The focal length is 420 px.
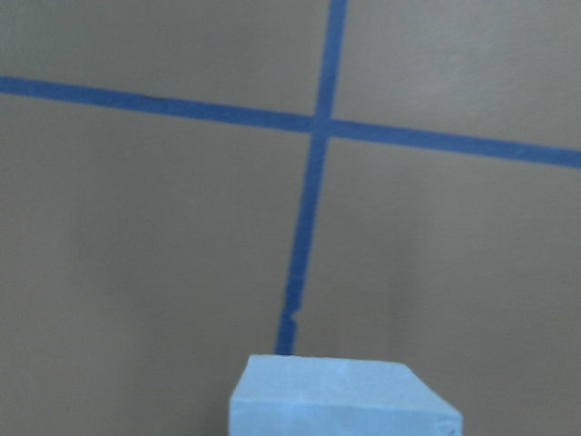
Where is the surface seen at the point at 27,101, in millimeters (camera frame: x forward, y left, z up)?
(236, 148, 65)

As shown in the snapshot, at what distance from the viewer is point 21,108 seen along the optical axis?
0.771 feet

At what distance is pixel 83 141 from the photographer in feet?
0.762

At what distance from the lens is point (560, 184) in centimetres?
22.3

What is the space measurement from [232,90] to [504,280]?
17.8 cm

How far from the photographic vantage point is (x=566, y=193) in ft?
0.730

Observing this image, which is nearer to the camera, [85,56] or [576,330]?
[576,330]

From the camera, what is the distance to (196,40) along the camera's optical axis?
23.6 cm

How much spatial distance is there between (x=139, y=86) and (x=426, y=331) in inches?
8.05

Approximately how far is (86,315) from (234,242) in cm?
8.7

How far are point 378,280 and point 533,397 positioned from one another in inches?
3.85

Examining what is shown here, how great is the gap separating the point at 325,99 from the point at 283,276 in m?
0.100

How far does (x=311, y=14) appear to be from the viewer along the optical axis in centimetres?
23.6

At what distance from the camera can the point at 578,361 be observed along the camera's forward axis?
0.214 metres

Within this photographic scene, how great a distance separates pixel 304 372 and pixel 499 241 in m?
0.139

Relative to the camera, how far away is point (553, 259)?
219 mm

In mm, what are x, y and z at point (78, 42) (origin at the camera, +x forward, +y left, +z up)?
(238, 121, 99)

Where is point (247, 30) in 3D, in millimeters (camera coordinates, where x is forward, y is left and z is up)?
(236, 24, 105)

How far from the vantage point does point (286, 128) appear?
230 mm
